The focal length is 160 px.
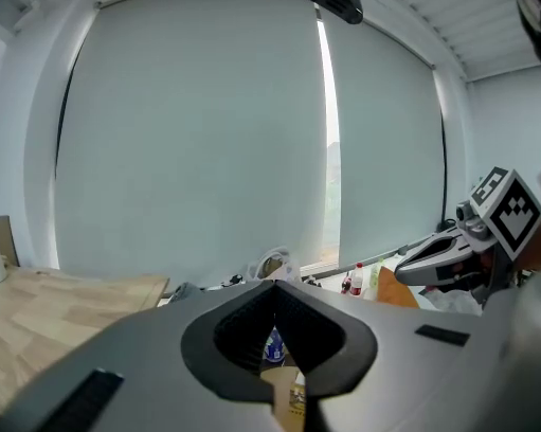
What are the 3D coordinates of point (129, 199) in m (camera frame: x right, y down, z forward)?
(-0.713, -0.069, 0.656)

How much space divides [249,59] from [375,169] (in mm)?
1028

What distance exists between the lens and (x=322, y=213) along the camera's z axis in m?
0.944

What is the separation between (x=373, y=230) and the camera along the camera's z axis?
3.322ft

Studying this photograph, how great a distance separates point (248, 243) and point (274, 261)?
18.0 centimetres

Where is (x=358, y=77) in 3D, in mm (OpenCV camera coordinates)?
(597, -925, 764)

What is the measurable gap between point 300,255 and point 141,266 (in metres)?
0.920

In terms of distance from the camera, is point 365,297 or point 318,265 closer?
point 365,297

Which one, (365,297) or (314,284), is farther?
(314,284)

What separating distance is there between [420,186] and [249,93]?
1.587m

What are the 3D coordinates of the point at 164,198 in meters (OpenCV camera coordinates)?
(-0.521, -0.078, 0.702)

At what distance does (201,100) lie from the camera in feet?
2.094

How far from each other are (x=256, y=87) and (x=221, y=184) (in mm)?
551

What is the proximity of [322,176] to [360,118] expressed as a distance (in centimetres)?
47.6

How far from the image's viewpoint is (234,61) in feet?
2.035

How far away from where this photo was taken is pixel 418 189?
110.2 centimetres

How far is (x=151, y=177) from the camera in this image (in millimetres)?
664

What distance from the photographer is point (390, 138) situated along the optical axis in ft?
2.994

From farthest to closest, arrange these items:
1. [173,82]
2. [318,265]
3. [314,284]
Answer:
1. [318,265]
2. [314,284]
3. [173,82]

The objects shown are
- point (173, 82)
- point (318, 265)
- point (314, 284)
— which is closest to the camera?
point (173, 82)

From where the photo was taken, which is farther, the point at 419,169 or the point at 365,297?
the point at 419,169

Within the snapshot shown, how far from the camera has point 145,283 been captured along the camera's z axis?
471 millimetres

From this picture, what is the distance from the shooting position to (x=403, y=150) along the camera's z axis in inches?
38.27
